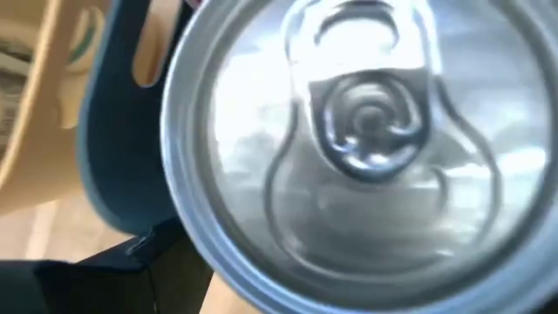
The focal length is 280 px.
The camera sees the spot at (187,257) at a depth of 7.6cm.
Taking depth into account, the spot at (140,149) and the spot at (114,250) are 4.3cm apart.
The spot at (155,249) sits 6.5cm from the camera.
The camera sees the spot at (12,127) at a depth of 14.1cm.
